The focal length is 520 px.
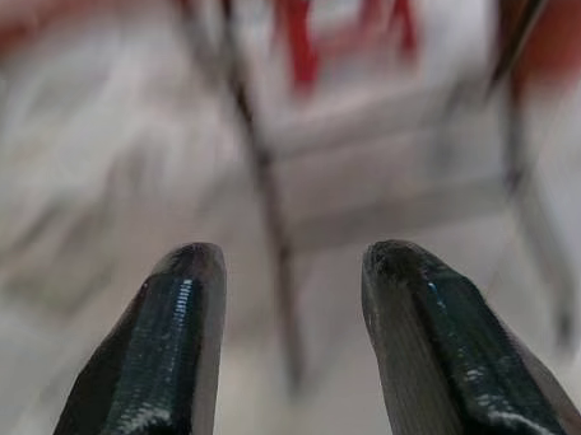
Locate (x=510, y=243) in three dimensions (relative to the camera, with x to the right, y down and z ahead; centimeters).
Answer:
(38.0, 4.6, 92.0)

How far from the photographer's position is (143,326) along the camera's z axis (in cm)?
6.6

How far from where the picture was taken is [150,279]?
3.05 inches

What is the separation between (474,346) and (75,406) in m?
0.048

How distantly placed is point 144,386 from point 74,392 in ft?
0.038

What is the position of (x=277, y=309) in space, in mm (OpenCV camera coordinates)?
(-25, 167, 933)

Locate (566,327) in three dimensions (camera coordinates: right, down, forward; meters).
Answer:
(0.433, 0.174, 0.836)

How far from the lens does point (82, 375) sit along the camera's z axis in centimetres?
6.4

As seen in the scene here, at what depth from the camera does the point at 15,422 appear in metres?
0.892

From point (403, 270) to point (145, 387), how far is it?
1.72 inches

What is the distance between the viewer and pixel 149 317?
6.7 centimetres

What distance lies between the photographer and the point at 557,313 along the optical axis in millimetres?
849

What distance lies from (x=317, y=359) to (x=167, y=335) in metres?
0.850

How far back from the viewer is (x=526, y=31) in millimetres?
753

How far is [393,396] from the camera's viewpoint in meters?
0.087

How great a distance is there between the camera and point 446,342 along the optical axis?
0.066 m
